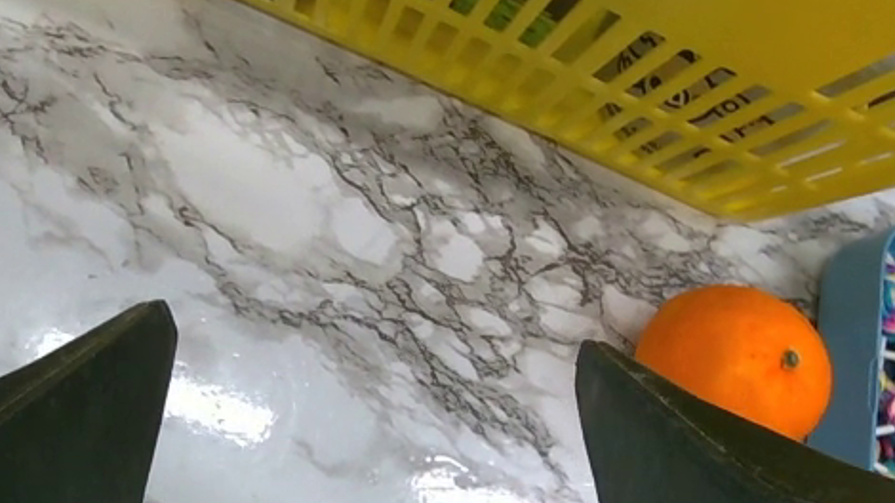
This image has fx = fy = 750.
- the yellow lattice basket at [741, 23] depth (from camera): 236 mm
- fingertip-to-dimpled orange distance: 192 mm
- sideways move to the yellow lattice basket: 116 mm to the right
